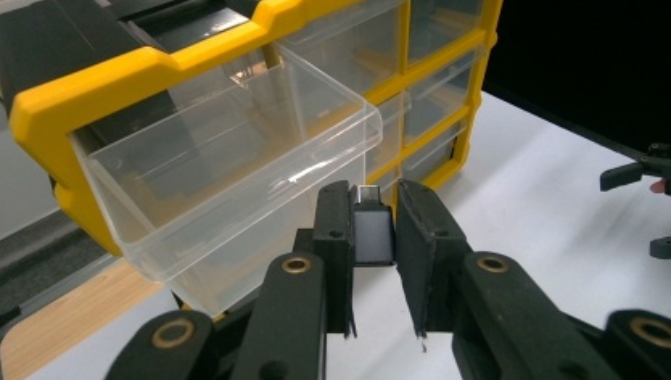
The estimated depth of the spot at pixel column 634, row 258 from the camera is 16.0 in.
The segment joining the spot at pixel column 50, row 158 and the spot at pixel column 78, row 309 has a length of 15.2 in.
In this image, the depth of the spot at pixel column 195, row 76 is roughly 7.2 in.
In camera coordinates, the spot at pixel column 506, row 301 has a depth of 2.4 in.
The camera sees the spot at pixel column 580, row 195 at a depth of 18.5 in.
Out of the spot at pixel column 50, row 158 and the spot at pixel column 266, row 87, the one further from the camera is the spot at pixel column 266, row 87.
The spot at pixel column 266, row 87 and the spot at pixel column 580, row 195 are 18.3 in apart.
